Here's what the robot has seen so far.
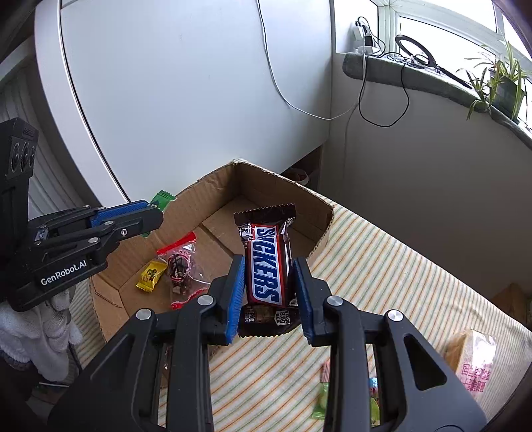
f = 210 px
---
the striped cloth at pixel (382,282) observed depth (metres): 0.20
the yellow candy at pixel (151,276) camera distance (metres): 0.21
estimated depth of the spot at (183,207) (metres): 0.25
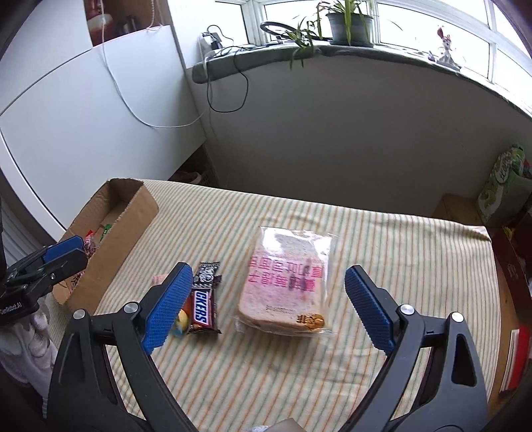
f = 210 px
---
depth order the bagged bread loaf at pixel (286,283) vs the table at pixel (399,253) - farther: table
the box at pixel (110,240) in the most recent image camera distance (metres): 0.24
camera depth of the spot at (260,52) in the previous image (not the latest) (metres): 0.31
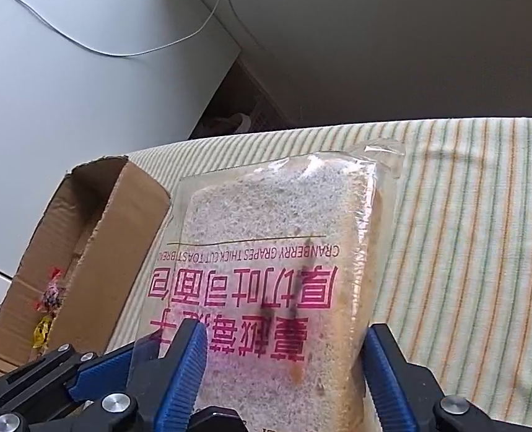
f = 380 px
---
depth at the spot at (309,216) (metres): 0.12
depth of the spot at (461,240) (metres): 0.19
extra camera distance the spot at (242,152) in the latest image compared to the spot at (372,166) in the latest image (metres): 0.21
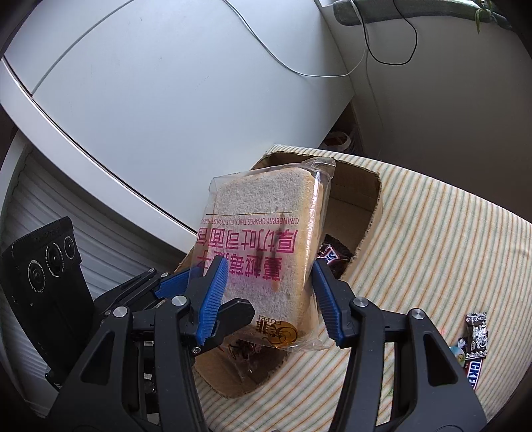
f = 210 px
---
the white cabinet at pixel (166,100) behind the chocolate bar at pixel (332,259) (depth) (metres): 0.05
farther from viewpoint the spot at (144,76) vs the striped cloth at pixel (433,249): spot at (144,76)
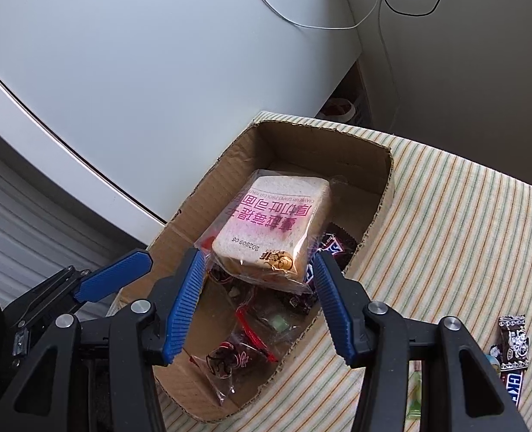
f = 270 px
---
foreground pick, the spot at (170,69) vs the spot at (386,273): spot at (386,273)
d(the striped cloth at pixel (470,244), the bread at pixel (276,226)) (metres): 0.17
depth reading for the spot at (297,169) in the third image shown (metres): 0.13
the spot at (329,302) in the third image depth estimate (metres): 0.11
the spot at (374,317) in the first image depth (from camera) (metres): 0.07
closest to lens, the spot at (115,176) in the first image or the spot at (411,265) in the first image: spot at (411,265) in the first image
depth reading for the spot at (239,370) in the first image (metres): 0.15
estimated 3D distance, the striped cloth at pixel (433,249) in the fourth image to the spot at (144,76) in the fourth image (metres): 0.42
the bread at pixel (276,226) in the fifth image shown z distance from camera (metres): 0.21
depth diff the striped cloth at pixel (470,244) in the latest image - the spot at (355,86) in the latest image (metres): -0.48
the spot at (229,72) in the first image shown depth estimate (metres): 0.30
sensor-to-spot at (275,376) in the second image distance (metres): 0.15
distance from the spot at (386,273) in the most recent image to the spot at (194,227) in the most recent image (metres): 0.20
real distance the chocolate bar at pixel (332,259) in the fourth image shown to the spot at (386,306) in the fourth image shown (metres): 0.08
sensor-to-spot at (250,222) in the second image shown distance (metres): 0.29
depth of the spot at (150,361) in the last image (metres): 0.06
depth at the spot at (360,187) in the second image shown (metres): 0.67
